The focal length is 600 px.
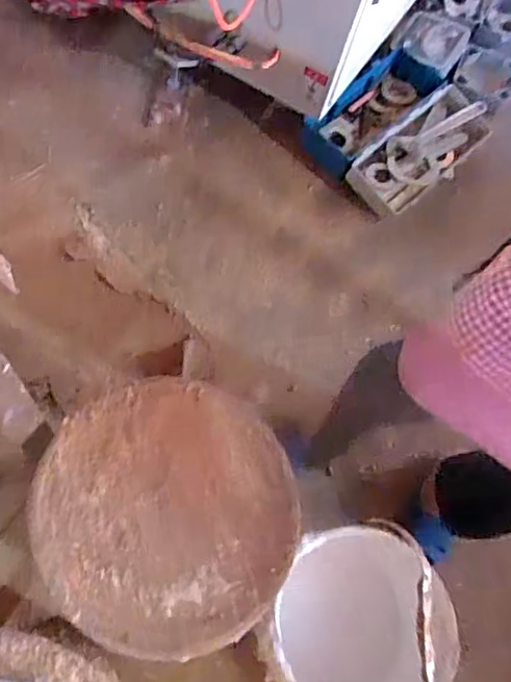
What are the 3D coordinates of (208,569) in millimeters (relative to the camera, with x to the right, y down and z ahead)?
(-60, 272, 725)

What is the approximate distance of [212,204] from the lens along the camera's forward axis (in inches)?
54.00

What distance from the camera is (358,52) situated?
148.8 cm

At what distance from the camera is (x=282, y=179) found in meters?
1.39

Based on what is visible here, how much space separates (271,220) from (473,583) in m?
0.82

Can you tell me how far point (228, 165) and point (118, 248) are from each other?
1.187ft

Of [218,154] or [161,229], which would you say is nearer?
[161,229]

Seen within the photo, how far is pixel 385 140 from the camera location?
1.35 meters

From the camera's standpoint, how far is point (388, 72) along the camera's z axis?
1.46 metres

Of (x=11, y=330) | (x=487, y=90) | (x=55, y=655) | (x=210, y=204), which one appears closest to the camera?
(x=55, y=655)

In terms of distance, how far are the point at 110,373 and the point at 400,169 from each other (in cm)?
77.1

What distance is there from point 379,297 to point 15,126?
951mm

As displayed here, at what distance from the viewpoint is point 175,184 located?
54.51 inches

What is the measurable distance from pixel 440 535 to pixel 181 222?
0.80 meters

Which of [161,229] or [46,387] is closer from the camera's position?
[46,387]

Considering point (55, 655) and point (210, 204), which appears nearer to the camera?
point (55, 655)

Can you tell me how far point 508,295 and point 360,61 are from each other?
1102 millimetres

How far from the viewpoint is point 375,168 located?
135.5 centimetres

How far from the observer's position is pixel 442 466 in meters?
1.19

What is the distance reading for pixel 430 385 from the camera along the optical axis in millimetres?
708

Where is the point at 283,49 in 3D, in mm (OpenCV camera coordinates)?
(51, -599, 1228)

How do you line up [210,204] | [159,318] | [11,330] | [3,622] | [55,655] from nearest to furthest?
[55,655] < [3,622] < [11,330] < [159,318] < [210,204]

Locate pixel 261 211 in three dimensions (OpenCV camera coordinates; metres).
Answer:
(0.007, -0.294, 1.357)
